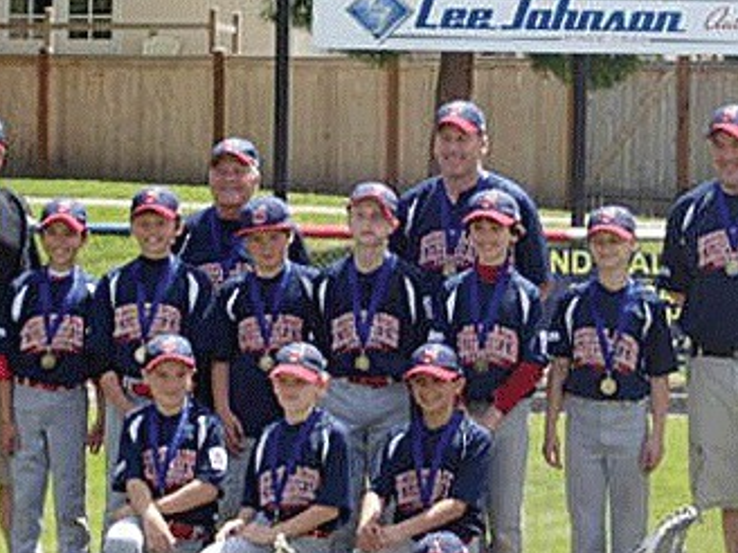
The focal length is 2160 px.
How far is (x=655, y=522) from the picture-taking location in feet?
35.4

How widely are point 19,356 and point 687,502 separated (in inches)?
167

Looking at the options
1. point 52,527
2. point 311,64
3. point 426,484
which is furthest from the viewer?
point 311,64

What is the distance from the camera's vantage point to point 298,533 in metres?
7.90

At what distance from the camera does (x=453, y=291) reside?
8259 millimetres

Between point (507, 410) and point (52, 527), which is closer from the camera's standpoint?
point (507, 410)

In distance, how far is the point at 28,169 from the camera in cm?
3022

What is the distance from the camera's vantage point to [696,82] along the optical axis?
29789 millimetres

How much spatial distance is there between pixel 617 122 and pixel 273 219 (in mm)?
21968

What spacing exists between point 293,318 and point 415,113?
21493 millimetres

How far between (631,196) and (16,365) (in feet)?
70.6

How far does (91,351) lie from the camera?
854cm

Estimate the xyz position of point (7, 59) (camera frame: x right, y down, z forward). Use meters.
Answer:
(-5.15, -3.10, 30.69)

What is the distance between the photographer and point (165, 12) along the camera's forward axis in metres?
34.9

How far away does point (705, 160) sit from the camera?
97.6 ft

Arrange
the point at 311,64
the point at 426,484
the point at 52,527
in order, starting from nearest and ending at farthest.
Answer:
1. the point at 426,484
2. the point at 52,527
3. the point at 311,64

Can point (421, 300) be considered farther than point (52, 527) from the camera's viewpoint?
No

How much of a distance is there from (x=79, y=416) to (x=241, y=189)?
44.1 inches

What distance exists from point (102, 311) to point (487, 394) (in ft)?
5.14

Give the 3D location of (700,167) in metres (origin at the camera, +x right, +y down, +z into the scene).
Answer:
(4.59, -1.51, 29.92)

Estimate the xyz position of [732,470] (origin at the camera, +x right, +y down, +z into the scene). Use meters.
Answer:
(1.36, 0.73, 8.14)

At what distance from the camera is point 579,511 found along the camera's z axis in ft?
27.3

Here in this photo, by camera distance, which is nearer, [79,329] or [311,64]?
[79,329]
